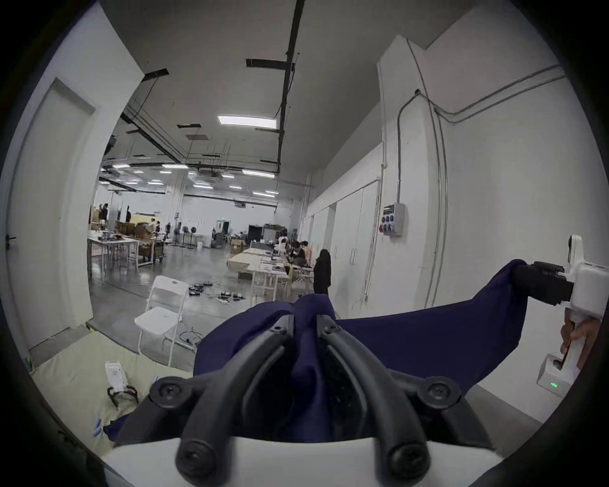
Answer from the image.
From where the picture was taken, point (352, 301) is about 278.5 cm away.
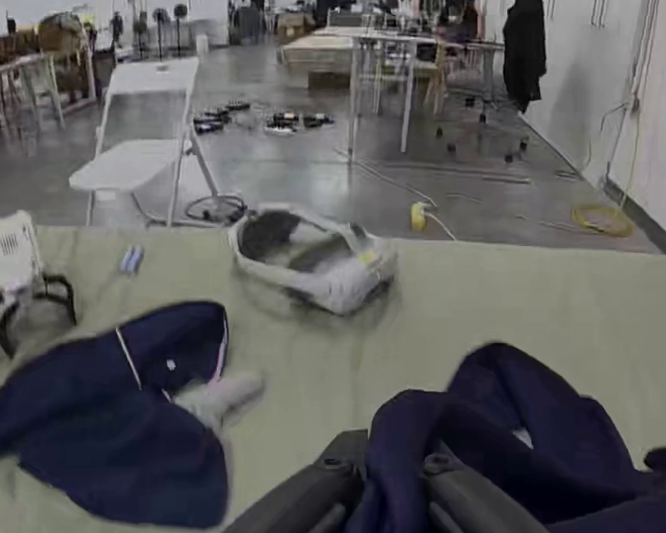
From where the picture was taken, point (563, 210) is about 211.7 cm away.
